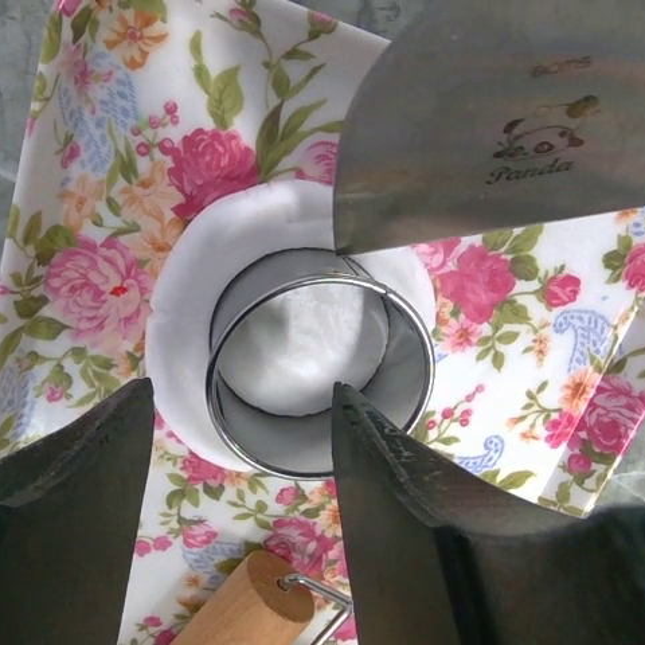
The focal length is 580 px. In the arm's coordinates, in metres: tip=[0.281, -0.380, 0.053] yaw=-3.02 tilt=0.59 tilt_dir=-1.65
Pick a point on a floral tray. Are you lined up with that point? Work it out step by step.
Floral tray: at (194, 93)
Going straight down, the gripper lands at: (236, 367)
Offset right in the picture ≈ -0.010 m
Offset up in the picture ≈ 0.074 m
Picture right, in the arm's axes = (cos(yaw), sin(yaw)) = (cos(-3.02), sin(-3.02)) = (-0.993, -0.121)
Picture up, in the arm's axes = (-sin(yaw), cos(yaw)) = (0.121, -0.993)
Move = offset right × picture right + offset up × picture up = -0.010 × (-0.993, -0.121) + 0.074 × (0.121, -0.993) = (0.019, -0.072) m
Goal = tip + move = (0.281, -0.380) + (0.019, -0.072) = (0.300, -0.452) m
Length of the move = √(0.019² + (-0.072)²) = 0.074 m
Lined up (within 0.02 m)? 0.074 ≥ 0.02, so no
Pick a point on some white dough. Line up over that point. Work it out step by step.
White dough: at (308, 341)
Going straight down, the gripper lands at: (236, 367)
Offset right in the picture ≈ 0.020 m
Offset up in the picture ≈ 0.008 m
Picture right, in the arm's axes = (cos(yaw), sin(yaw)) = (cos(-3.02), sin(-3.02)) = (-0.993, -0.121)
Picture up, in the arm's axes = (-sin(yaw), cos(yaw)) = (0.121, -0.993)
Move = offset right × picture right + offset up × picture up = 0.020 × (-0.993, -0.121) + 0.008 × (0.121, -0.993) = (-0.019, -0.010) m
Goal = tip + move = (0.281, -0.380) + (-0.019, -0.010) = (0.262, -0.390) m
Length of the move = √((-0.019)² + (-0.010)²) = 0.021 m
Lined up before moving (within 0.02 m)? 0.021 ≥ 0.02, so no
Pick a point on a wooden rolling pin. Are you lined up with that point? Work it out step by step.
Wooden rolling pin: at (257, 614)
Going straight down, the gripper lands at: (236, 367)
Offset right in the picture ≈ 0.006 m
Offset up in the picture ≈ -0.084 m
Picture right, in the arm's axes = (cos(yaw), sin(yaw)) = (cos(-3.02), sin(-3.02)) = (-0.993, -0.121)
Picture up, in the arm's axes = (-sin(yaw), cos(yaw)) = (0.121, -0.993)
Move = offset right × picture right + offset up × picture up = 0.006 × (-0.993, -0.121) + (-0.084) × (0.121, -0.993) = (-0.016, 0.083) m
Goal = tip + move = (0.281, -0.380) + (-0.016, 0.083) = (0.265, -0.297) m
Length of the move = √((-0.016)² + 0.083²) = 0.085 m
Lined up (within 0.02 m)? 0.085 ≥ 0.02, so no
